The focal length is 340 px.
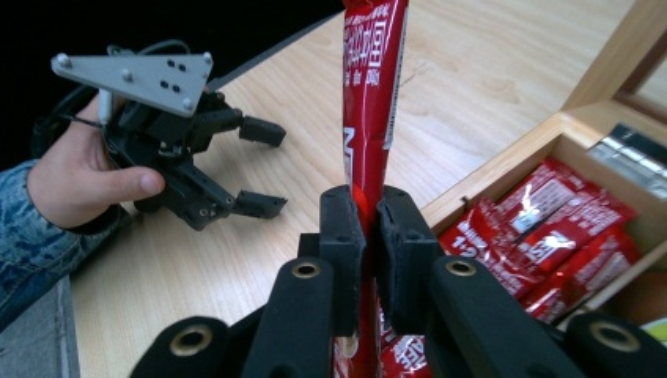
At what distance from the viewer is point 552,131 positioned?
0.186 metres

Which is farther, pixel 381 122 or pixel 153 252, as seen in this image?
pixel 153 252

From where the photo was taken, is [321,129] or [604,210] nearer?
[604,210]

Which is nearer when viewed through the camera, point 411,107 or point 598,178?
point 598,178

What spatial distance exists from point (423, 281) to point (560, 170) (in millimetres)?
162

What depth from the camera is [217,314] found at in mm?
258

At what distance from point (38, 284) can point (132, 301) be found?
65 millimetres

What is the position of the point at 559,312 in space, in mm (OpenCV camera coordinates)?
(103, 56, 154)

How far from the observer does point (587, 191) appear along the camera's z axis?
18.4cm

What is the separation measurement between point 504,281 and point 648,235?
85mm

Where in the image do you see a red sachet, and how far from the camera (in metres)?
[370,101], 0.085 metres

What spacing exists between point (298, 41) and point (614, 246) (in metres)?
0.369

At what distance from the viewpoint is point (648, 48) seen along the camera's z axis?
156 mm

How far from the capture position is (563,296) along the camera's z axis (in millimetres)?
156

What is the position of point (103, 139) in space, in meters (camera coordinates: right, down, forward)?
(-0.153, -0.034, 0.226)

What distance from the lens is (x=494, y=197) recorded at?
0.192 metres

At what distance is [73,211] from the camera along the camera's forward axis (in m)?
0.225

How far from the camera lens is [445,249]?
0.573 ft
